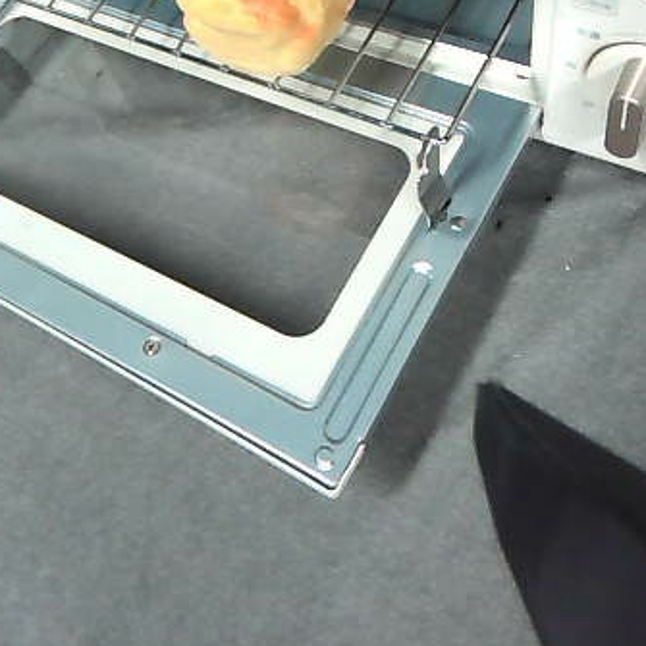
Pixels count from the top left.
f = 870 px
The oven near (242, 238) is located 0.265 meters from the end effector's fingertips.
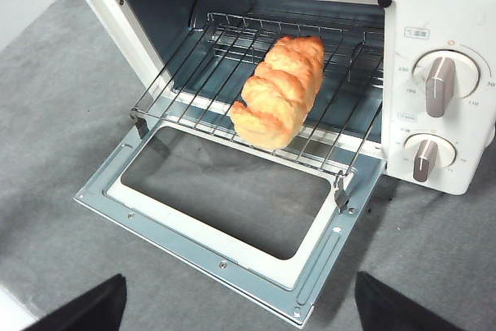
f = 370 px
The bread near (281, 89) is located 0.215 meters from the end effector's fingertips.
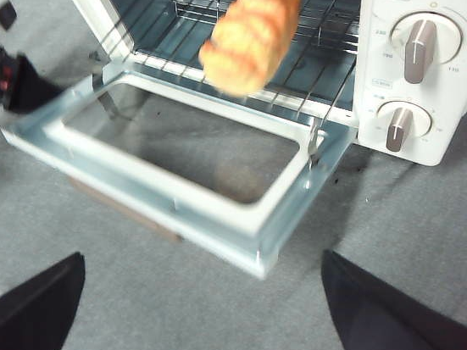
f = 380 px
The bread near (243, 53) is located 0.211 meters from the end effector's fingertips.
